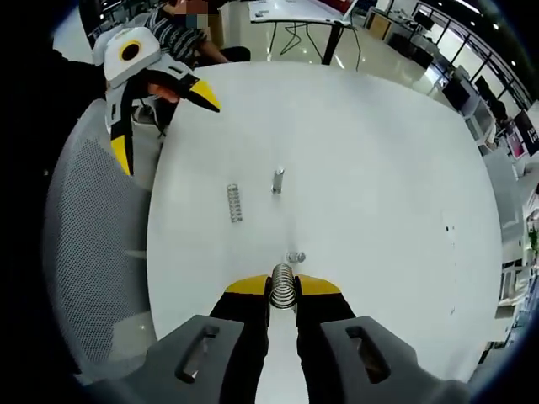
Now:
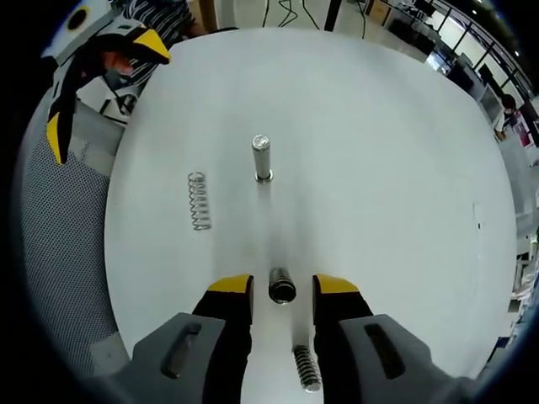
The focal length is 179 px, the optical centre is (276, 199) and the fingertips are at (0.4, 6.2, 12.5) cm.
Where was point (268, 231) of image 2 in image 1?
[277, 234]
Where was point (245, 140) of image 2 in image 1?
[263, 161]
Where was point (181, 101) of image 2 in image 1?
[212, 125]
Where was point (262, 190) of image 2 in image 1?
[275, 199]
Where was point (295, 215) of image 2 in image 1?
[298, 221]
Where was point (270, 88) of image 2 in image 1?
[280, 118]
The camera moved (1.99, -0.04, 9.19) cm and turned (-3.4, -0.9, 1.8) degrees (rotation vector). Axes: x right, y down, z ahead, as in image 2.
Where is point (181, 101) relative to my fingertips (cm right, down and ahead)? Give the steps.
In image 1: (212, 125)
Lens distortion: too large to triangulate
Estimated depth ≈ 19.2 cm
Right of the camera ≈ -12.9 cm
Down from the camera ≈ -13.4 cm
From the fingertips = (right, down, depth) - fingertips = (-12.9, -13.4, 19.2) - (0.4, 6.2, 12.5) = (-13.3, -19.6, 6.7) cm
Would closing now pinch that exact spot? no
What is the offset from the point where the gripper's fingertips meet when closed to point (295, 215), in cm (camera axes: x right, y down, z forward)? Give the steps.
In image 1: (298, 221)
Lens distortion: small
Without the rotation = (298, 221) rotated by (3.4, 0.9, -1.8) degrees = (301, 210)
Parallax in x = 301 - 295 = 6 px, too small to triangulate
Estimated depth ≈ 15.5 cm
Right of the camera = (x - centre x) × depth / focal length = (295 - 276) × 15.5 / 179 = 1.6 cm
Down from the camera = (y - centre y) × depth / focal length = (215 - 199) × 15.5 / 179 = 1.4 cm
From the fingertips = (right, down, depth) - fingertips = (1.6, 1.4, 15.5) - (0.4, 6.2, 12.5) = (1.2, -4.8, 3.0) cm
Would closing now pinch that exact spot? no
